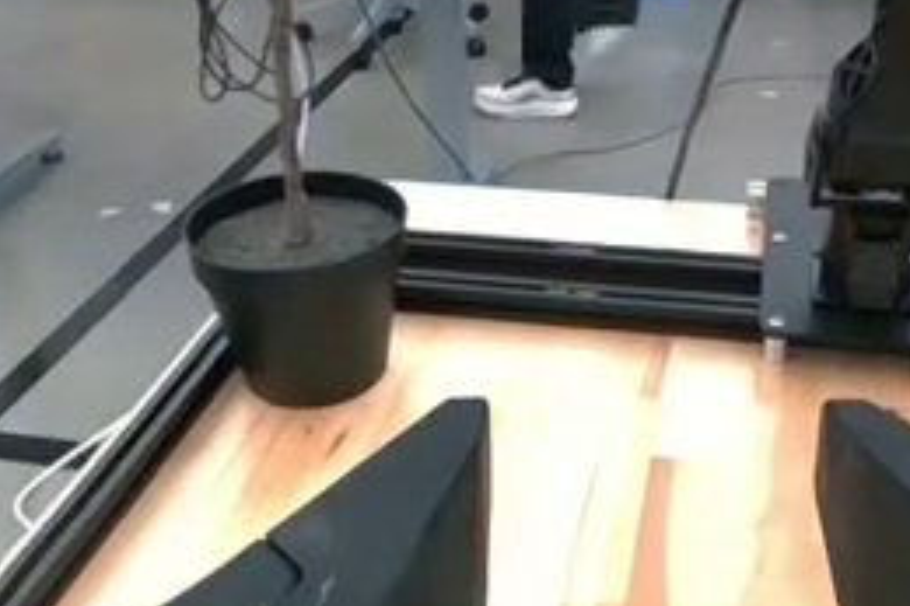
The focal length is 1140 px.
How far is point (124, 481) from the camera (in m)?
0.557
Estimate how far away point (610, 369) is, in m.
0.660
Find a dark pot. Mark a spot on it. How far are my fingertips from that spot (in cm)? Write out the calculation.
Where the fingertips would meet: at (664, 460), depth ~ 11.0 cm
Dark pot: at (306, 310), depth ~ 58.9 cm
Ahead = object depth - fingertip depth = 58.9 - 11.0 = 47.9 cm
Right of the fingertips ~ -14.1 cm
Down from the fingertips ~ 0.6 cm
Total distance = sqrt(ahead**2 + right**2 + down**2) = sqrt(47.9**2 + (-14.1)**2 + 0.6**2) = 49.9 cm
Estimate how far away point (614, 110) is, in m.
3.326
